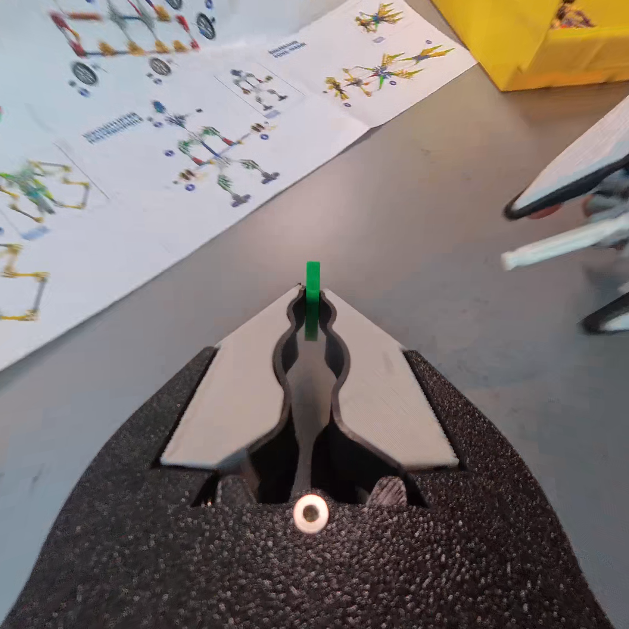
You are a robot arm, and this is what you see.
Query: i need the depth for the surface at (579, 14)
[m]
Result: about 0.366 m
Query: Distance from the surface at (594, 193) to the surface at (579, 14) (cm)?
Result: about 46.4 cm
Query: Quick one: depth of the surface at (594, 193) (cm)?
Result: about 10.3 cm
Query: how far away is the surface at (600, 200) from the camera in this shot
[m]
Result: about 0.093 m
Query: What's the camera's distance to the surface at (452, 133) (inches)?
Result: about 10.6 in
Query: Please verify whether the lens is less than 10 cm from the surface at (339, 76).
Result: no
